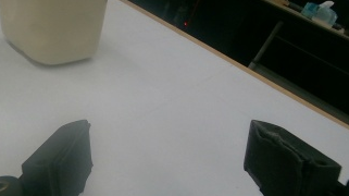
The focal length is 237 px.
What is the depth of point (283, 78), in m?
1.513
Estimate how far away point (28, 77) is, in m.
0.216
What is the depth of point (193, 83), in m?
0.316
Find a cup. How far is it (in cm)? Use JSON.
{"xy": [53, 27], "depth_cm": 20.8}
